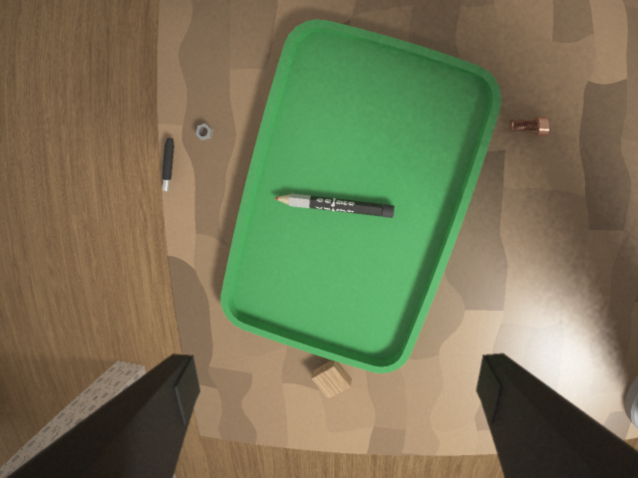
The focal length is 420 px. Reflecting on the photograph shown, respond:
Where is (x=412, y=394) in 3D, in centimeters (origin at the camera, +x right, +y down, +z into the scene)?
(8.8, 15.0, 37.4)

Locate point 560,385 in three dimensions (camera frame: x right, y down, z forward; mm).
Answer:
(238, 147, 347)

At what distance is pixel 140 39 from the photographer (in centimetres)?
127.0

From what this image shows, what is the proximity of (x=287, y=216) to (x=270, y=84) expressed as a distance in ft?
0.367

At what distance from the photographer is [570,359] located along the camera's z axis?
33.9 cm

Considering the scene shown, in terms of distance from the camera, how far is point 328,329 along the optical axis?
367 millimetres

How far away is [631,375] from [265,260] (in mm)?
391

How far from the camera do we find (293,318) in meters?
0.370

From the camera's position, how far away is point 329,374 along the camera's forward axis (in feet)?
1.196

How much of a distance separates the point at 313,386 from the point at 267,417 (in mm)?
68

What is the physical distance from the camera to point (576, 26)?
0.270 meters

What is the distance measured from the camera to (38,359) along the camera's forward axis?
1.734 metres

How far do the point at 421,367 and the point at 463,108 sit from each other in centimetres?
23.2

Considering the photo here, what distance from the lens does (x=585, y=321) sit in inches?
12.92

